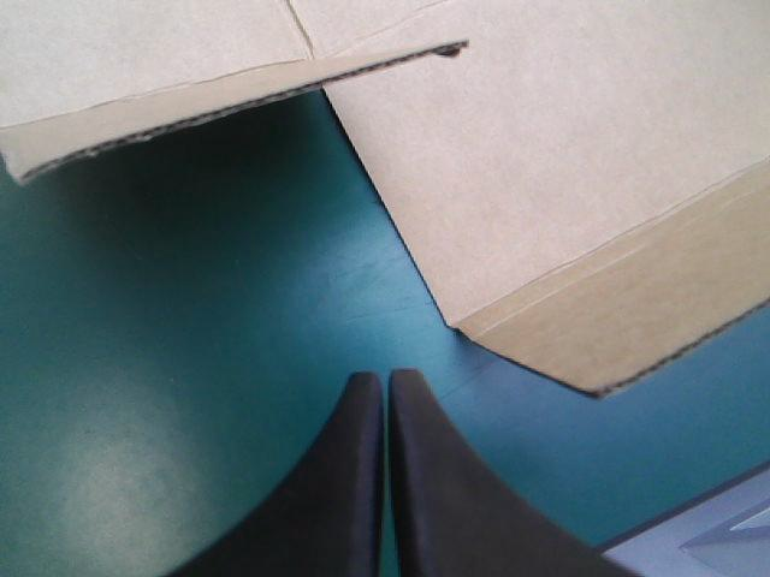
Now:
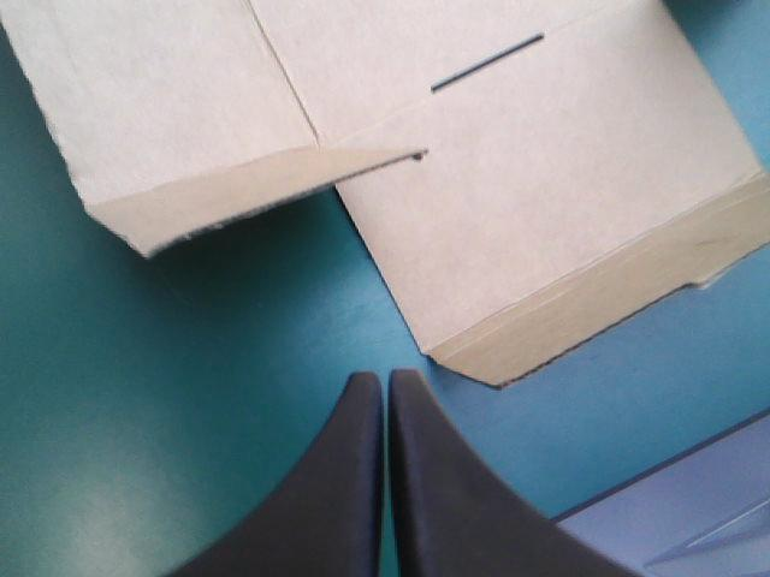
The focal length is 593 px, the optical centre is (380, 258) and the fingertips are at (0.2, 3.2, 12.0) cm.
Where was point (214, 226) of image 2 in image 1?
[136, 138]
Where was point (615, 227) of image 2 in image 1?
[699, 165]
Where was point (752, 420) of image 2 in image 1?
out of view
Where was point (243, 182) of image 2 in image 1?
[204, 92]
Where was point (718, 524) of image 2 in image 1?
out of view
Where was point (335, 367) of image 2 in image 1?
[336, 340]
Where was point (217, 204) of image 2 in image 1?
[156, 114]
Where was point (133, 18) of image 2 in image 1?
out of view
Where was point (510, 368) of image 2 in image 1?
[601, 361]
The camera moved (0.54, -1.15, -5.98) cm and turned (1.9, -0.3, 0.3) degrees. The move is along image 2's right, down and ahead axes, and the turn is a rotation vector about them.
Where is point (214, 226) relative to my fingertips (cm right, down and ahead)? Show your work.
In image 1: (136, 138)
Lens distortion: small
Corrected for the turn = (136, 138) rotated by (-1.9, 0.3, -0.3) degrees = (141, 160)
Disparity in x = 141 − 214 = -73 px
Pixels from centre = 141 − 380 = -239 px
Depth = (focal length × move right − pixels from centre × move ahead) ÷ disparity = (593 × 0.54 − (-239) × (-5.98)) ÷ (-73) = (320.22 − 1429.22) ÷ (-73) = -1109 ÷ (-73) = 15.2 cm
Right of the camera = (x − centre x) × depth ÷ focal length = (214 − 380) × 15.2 ÷ 593 = -4.3 cm
Down from the camera = (y − centre y) × depth ÷ focal length = (226 − 258) × 15.2 ÷ 593 = -0.8 cm
From the fingertips = (right, down, depth) − fingertips = (-4.3, -0.8, 15.2) − (0.2, 3.2, 12.0) = (-4.5, -4.0, 3.2) cm
Between the fingers? no
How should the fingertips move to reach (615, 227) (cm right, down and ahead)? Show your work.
In image 1: (699, 165)
Lens distortion: small
Corrected for the turn = (699, 165) rotated by (-1.9, 0.3, -0.3) degrees = (701, 183)
Disparity in x = 701 − 615 = 86 px
Pixels from centre = 701 − 380 = 321 px
Depth = (focal length × move right − pixels from centre × move ahead) ÷ disparity = (593 × 0.54 − 321 × (-5.98)) ÷ 86 = (320.22 − (-1919.58)) ÷ 86 = 2239.8 ÷ 86 = 26.0 cm
Right of the camera = (x − centre x) × depth ÷ focal length = (615 − 380) × 26.0 ÷ 593 = 10.3 cm
Down from the camera = (y − centre y) × depth ÷ focal length = (227 − 258) × 26.0 ÷ 593 = -1.4 cm
From the fingertips = (right, down, depth) − fingertips = (10.3, -1.4, 26.0) − (0.2, 3.2, 12.0) = (10.1, -4.6, 14.0) cm
Between the fingers? no
